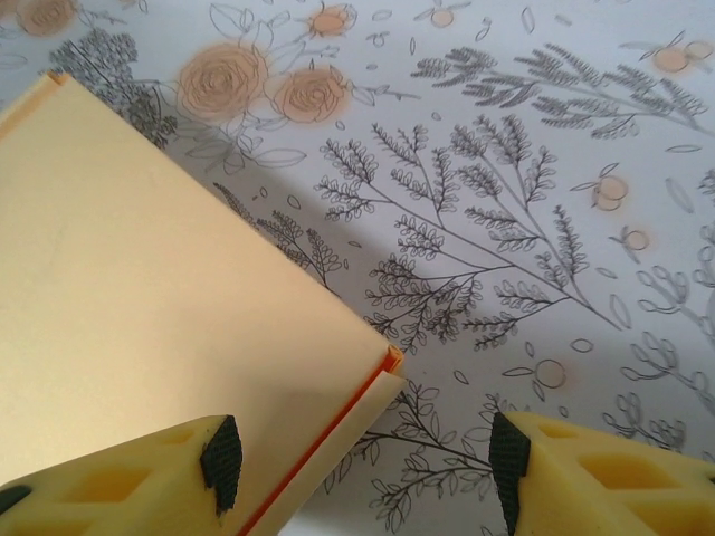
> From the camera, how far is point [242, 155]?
6.9 inches
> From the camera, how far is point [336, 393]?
3.8 inches
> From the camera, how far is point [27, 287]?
4.7 inches
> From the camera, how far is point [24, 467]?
4.3 inches
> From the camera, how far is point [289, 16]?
7.6 inches
